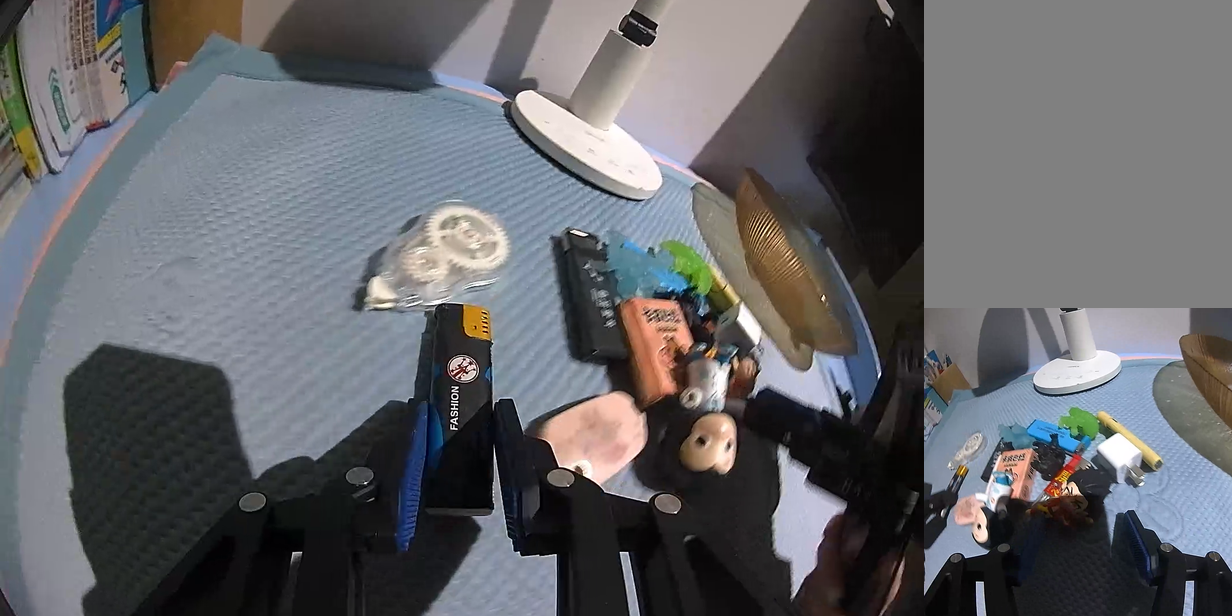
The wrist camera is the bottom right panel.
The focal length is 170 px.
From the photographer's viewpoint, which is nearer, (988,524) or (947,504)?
(988,524)

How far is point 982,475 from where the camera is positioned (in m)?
0.18

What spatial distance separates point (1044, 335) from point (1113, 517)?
1.263 feet

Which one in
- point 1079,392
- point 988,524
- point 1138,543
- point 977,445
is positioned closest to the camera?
point 1138,543

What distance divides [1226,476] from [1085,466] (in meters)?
0.14

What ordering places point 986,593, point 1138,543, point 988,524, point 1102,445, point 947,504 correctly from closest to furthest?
point 986,593 < point 1138,543 < point 988,524 < point 1102,445 < point 947,504

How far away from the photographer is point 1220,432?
5.66 inches

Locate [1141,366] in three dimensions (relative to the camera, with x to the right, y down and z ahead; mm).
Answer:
(106, -163, 244)

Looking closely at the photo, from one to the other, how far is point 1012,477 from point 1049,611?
4.87 inches

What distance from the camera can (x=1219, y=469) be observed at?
12.4cm

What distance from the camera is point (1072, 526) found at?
0.13 metres

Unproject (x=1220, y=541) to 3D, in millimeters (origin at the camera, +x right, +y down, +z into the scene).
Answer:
(115, 63, 91)

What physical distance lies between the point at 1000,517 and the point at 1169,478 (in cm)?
14.6

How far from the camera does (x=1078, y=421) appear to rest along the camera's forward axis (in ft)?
0.56

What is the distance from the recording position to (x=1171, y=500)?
4.87 inches

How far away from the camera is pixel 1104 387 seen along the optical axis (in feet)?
0.76

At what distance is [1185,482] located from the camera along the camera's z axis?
0.13 m

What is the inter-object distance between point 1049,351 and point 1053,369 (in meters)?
0.11

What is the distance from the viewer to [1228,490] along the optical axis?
11.0 centimetres

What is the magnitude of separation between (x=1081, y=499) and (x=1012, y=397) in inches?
10.01

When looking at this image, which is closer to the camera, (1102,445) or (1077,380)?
(1102,445)

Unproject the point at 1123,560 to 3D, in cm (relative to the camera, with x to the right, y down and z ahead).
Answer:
(3.3, 7.3, 10.9)

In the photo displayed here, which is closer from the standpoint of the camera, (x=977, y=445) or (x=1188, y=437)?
(x=1188, y=437)
